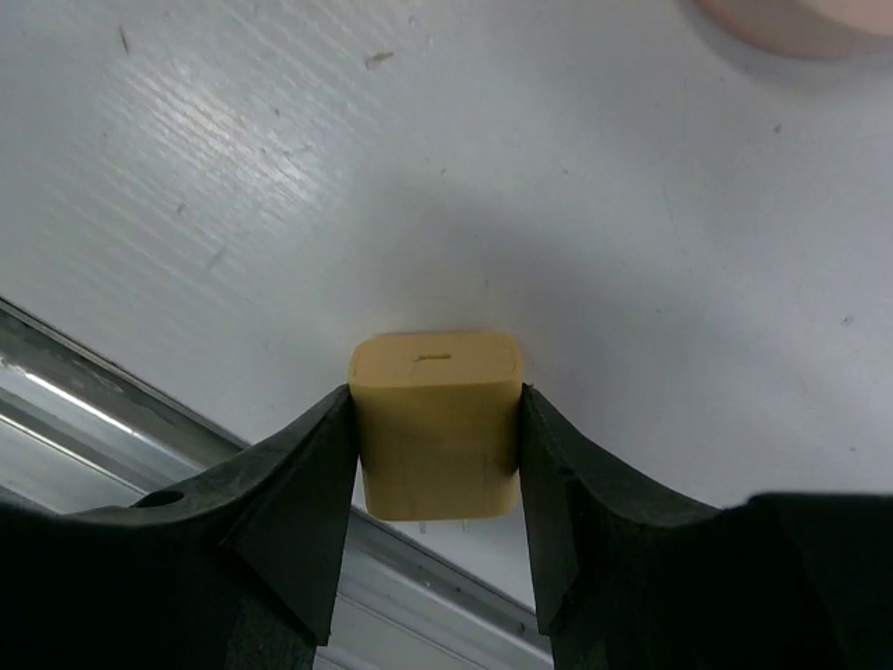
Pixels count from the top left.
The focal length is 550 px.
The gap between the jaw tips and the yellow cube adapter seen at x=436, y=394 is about 0.020 m.
